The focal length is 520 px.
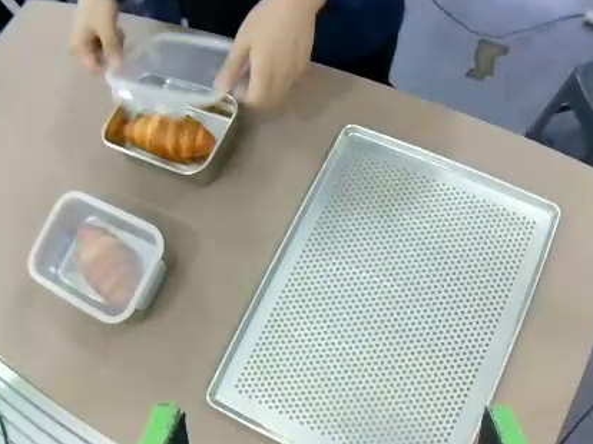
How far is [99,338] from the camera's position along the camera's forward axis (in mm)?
657

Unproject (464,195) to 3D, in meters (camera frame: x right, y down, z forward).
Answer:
(0.214, -0.036, 0.639)

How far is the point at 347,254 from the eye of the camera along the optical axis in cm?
63.7

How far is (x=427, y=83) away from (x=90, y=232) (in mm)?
1378

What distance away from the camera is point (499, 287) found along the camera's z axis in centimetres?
59.0

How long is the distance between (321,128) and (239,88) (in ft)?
0.43

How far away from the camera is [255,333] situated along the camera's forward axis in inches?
24.52

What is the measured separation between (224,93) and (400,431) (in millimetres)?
443

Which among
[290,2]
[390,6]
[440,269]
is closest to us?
[290,2]

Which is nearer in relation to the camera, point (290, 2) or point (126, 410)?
point (290, 2)

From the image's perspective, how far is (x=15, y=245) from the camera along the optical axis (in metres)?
0.74

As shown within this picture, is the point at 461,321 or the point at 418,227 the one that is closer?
the point at 461,321

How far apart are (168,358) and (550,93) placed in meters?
1.60

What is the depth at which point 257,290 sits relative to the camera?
2.109 feet

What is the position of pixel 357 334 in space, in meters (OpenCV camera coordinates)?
(0.072, 0.133, 0.601)

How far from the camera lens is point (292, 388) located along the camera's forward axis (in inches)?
23.28

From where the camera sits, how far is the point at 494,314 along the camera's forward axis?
1.901ft

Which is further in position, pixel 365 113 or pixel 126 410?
pixel 365 113

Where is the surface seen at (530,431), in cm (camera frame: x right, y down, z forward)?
(27.1, 24.0, 52.4)

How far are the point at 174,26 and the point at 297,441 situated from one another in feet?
2.24

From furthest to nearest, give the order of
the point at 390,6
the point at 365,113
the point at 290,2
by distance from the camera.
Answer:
the point at 390,6 → the point at 365,113 → the point at 290,2

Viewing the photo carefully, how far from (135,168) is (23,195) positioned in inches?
8.31

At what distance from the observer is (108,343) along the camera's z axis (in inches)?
25.69
